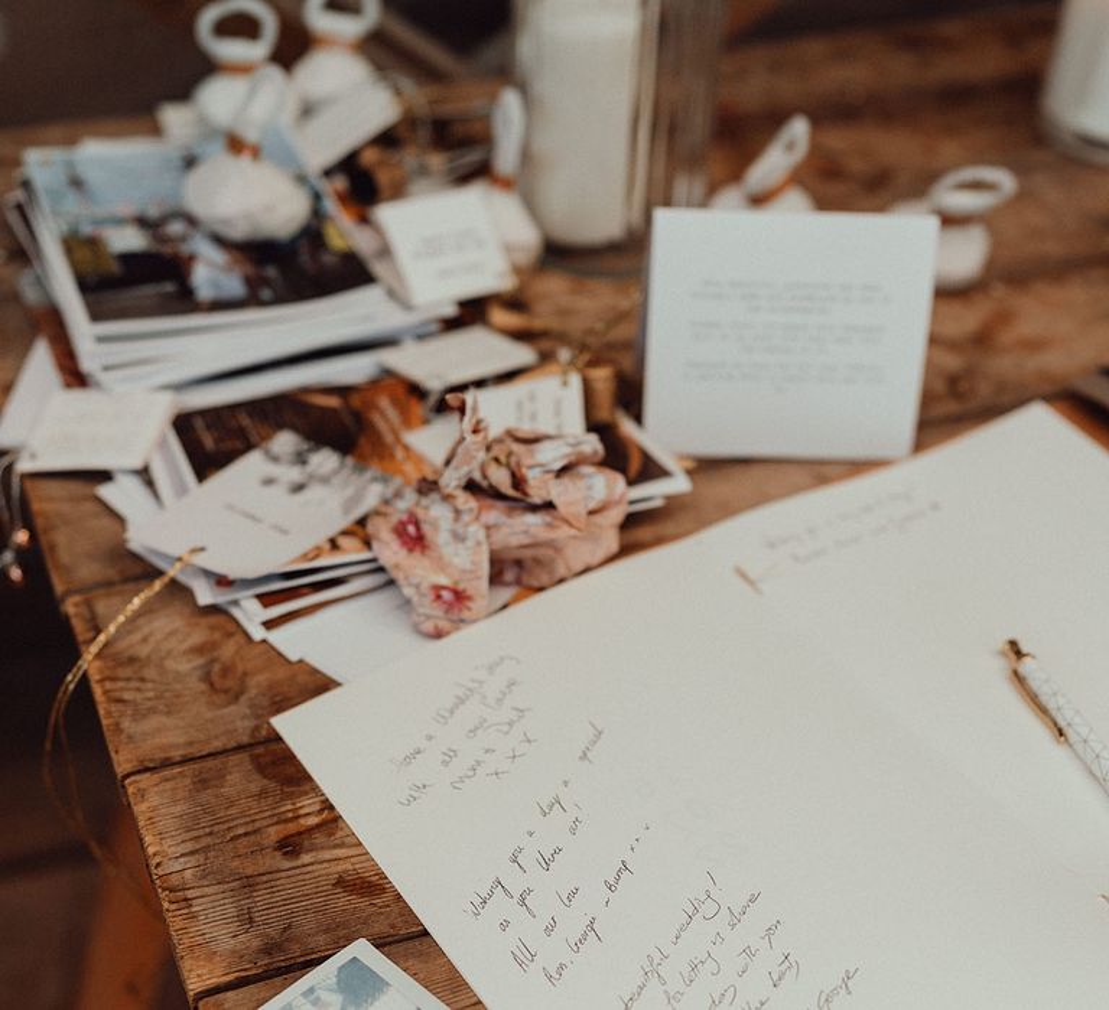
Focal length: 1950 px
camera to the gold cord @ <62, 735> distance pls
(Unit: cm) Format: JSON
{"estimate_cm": 74.0}
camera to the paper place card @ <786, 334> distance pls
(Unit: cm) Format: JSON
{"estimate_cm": 81.6}
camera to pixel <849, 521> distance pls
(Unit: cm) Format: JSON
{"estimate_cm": 79.4}
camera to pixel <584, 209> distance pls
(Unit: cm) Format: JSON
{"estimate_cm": 96.8}
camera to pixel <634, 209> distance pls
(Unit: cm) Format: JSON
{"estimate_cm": 97.3}
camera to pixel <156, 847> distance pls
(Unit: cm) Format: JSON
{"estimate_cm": 65.7}
